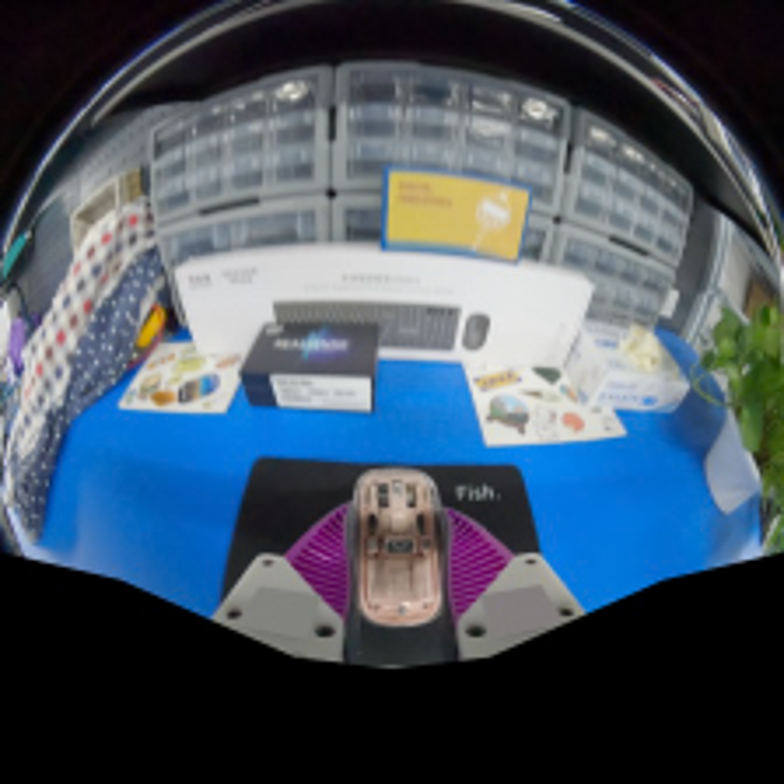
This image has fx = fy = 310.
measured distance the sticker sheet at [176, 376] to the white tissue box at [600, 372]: 571mm
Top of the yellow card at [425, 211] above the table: 228mm
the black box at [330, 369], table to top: 55mm
